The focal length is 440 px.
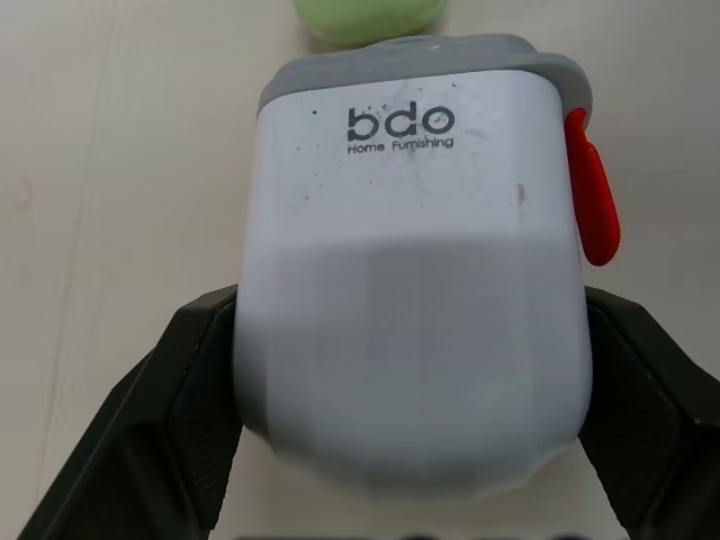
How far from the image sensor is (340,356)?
0.069m

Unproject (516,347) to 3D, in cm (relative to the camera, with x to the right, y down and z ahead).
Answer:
(2.3, 1.2, 6.7)

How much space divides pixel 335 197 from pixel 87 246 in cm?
10.2

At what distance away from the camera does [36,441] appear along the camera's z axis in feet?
0.412

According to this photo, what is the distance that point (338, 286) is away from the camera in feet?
0.236

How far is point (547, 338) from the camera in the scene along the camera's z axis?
0.068 m

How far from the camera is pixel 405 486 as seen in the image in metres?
0.066

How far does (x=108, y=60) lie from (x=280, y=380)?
150 mm

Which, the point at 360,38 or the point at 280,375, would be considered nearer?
the point at 280,375

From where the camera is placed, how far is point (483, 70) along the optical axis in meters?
0.082

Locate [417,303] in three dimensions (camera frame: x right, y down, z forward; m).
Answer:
(0.009, 0.005, 0.070)

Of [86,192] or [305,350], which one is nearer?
[305,350]

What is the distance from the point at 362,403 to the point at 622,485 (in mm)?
44

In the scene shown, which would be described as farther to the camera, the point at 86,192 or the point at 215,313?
the point at 86,192

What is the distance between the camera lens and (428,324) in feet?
0.225

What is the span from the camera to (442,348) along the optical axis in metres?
0.067

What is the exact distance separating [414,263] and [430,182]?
1.6cm

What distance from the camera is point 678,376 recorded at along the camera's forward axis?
6.2 centimetres

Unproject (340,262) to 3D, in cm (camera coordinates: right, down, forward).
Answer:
(-0.3, -0.1, 7.3)

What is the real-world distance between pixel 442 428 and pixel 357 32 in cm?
11.4

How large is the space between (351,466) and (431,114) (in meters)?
0.061
